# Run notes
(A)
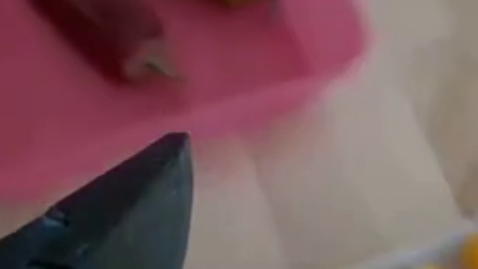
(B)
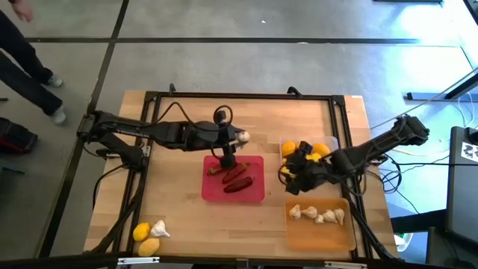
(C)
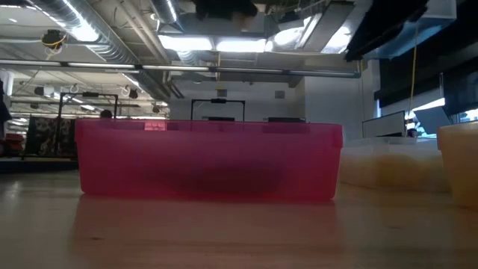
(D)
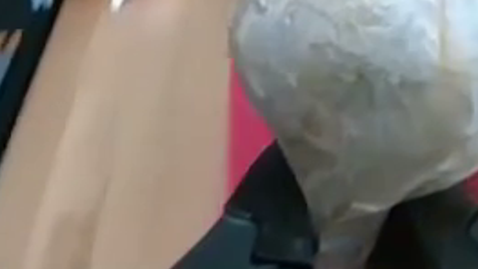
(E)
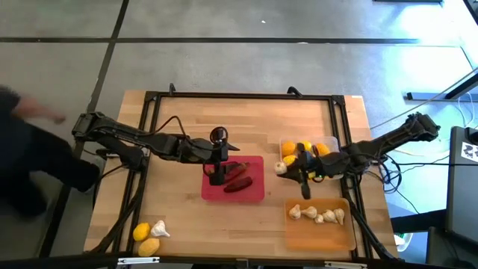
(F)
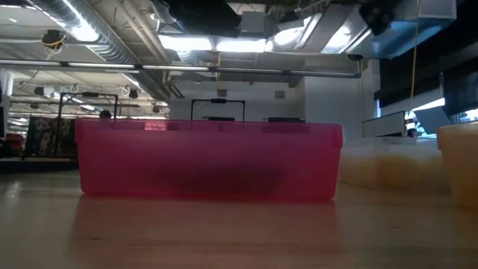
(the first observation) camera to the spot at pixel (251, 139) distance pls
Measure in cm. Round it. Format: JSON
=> {"result_cm": 30}
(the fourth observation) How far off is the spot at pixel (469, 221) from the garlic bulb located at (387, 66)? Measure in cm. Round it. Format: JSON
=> {"result_cm": 2}
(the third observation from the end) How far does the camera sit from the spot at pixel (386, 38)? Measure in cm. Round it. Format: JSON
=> {"result_cm": 7}
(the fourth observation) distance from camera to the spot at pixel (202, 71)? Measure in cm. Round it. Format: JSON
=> {"result_cm": 50}
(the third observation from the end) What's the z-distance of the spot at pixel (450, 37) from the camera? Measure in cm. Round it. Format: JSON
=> {"result_cm": 7}
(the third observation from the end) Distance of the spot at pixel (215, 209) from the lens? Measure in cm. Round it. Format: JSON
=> {"result_cm": 41}
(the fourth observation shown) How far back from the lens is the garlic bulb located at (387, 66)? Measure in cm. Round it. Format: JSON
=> {"result_cm": 7}
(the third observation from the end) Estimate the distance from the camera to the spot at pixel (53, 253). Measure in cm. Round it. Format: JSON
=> {"result_cm": 41}
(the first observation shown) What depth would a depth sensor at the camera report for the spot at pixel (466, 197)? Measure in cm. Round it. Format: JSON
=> {"result_cm": 31}
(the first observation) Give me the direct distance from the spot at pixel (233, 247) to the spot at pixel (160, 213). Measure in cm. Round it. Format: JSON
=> {"result_cm": 20}
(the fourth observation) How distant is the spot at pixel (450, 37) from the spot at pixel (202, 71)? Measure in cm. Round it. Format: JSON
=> {"result_cm": 43}
